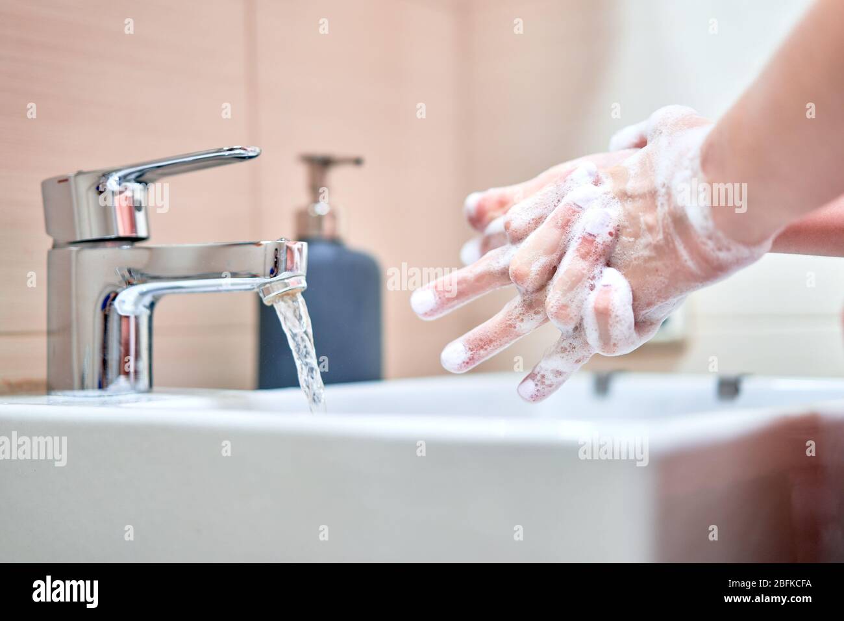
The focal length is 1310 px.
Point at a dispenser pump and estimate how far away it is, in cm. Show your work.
Location: (320, 198)
Opposite edges: (311, 238), (329, 155)
Apparent size = √((329 - 311)² + (238 - 155)²) = 85 px
Real size ≈ 6.0 cm
Distance from the camera = focal length · real size / apparent size = 1310 · 6.0 / 85 = 92.5 cm
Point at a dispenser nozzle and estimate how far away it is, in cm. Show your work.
Location: (322, 170)
Opposite edges: (308, 182), (358, 155)
Apparent size = √((358 - 308)² + (182 - 155)²) = 57 px
Real size ≈ 4.1 cm
Distance from the camera = focal length · real size / apparent size = 1310 · 4.1 / 57 = 94.2 cm
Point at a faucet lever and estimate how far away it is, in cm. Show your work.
Location: (117, 195)
Opposite edges: (45, 222), (258, 148)
Apparent size = √((258 - 45)² + (222 - 148)²) = 225 px
Real size ≈ 12.9 cm
Distance from the camera = focal length · real size / apparent size = 1310 · 12.9 / 225 = 75.1 cm
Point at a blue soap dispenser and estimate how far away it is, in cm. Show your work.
Location: (328, 297)
Opposite edges: (326, 382), (334, 156)
Apparent size = √((334 - 326)² + (382 - 156)²) = 226 px
Real size ≈ 15.7 cm
Distance from the camera = focal length · real size / apparent size = 1310 · 15.7 / 226 = 91.0 cm
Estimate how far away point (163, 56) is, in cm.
87.6
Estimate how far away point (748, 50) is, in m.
0.992
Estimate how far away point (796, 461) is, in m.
0.629
